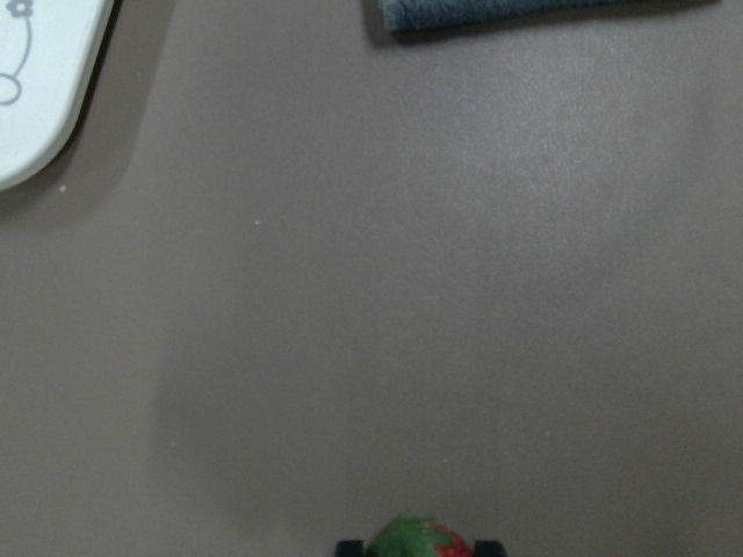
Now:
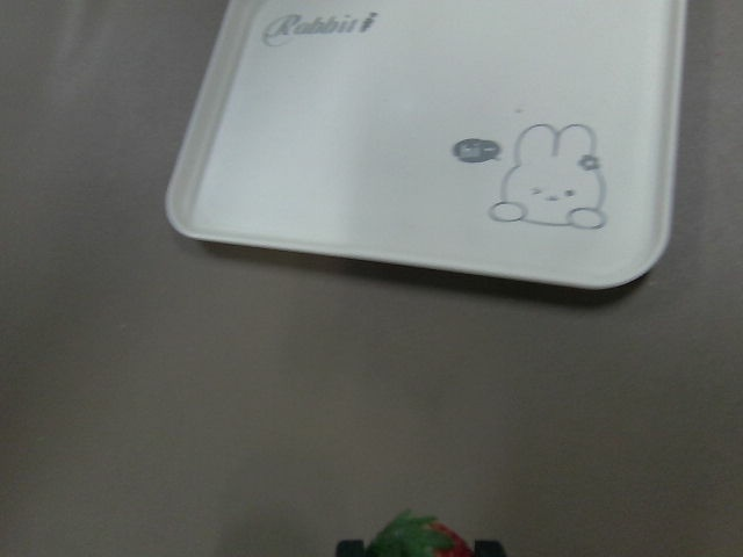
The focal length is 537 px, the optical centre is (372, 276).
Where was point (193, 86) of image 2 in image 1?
out of view
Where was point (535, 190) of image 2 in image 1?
out of view
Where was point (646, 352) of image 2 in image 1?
[43, 286]
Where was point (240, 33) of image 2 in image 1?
out of view
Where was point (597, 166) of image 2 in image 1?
[31, 16]
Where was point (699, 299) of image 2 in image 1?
[121, 213]
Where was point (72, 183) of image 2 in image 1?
out of view
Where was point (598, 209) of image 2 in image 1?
[19, 78]
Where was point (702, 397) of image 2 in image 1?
[99, 349]
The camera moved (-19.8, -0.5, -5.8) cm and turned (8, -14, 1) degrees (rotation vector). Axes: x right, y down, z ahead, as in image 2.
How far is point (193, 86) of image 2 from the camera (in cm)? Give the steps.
In image 1: out of view, so can't triangulate
Depth by eye ≈ 41.0 cm
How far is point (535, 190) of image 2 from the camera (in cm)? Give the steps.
In image 1: out of view, so can't triangulate
Depth by eye ≈ 30.1 cm
